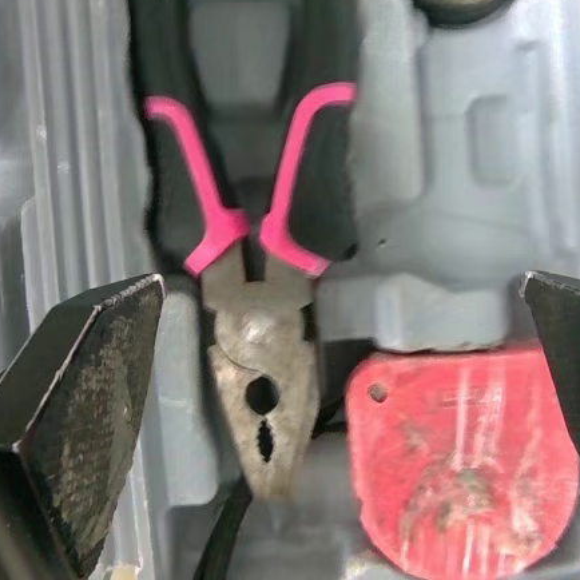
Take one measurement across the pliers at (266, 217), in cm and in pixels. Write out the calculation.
Physical size ≈ 4.8 cm
Opposite edges: (150, 217), (352, 217)
Size in the image = 352 - 150 = 202 px
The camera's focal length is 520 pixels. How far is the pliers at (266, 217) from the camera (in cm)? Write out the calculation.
Depth = focal length * physical size / size in the image = 520 * 4.8 / 202 = 12.4 cm
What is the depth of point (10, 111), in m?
0.13
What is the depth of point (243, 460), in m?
0.13
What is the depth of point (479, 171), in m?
0.13
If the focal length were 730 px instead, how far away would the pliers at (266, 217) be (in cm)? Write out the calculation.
Depth = focal length * physical size / size in the image = 730 * 4.8 / 202 = 17.3 cm
